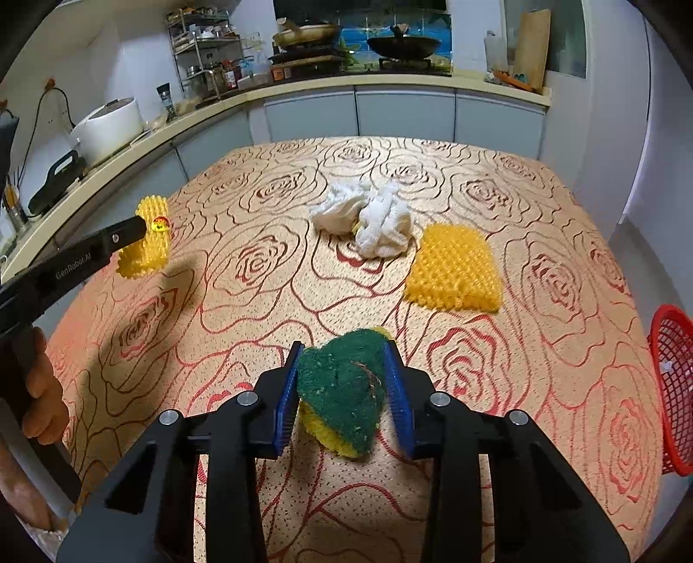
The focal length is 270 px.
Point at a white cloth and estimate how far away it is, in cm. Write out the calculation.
Pixel: (383, 233)
Endpoints: (383, 186), (383, 257)
Size in pixels = 257 - 186 = 71 px
Real size ≈ 5.5 cm
Depth = focal length × real size / size in pixels = 270 × 5.5 / 71 = 20.9 cm
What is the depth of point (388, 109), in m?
0.803
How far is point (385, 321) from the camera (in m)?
0.170
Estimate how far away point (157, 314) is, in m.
0.195
